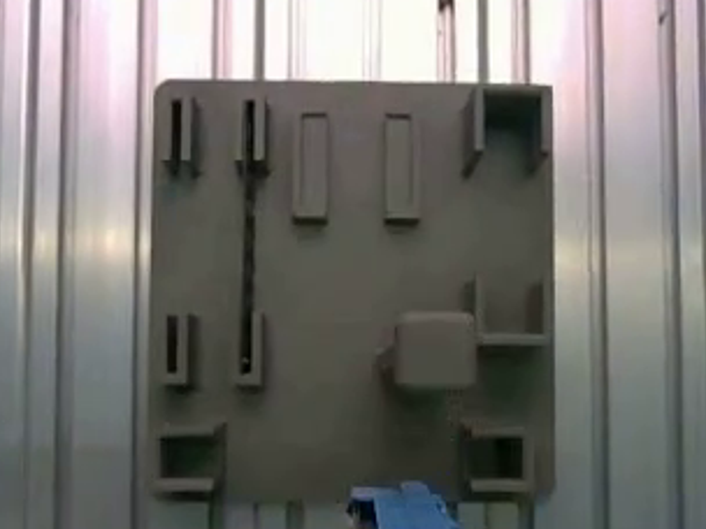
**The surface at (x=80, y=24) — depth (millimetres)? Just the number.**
507

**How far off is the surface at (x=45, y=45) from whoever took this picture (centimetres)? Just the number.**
50.2

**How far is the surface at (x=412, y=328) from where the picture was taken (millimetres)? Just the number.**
335

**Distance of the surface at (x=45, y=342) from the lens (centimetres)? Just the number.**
47.8

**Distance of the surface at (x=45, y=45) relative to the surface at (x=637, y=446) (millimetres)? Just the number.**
378

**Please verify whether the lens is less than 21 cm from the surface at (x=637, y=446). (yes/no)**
No.

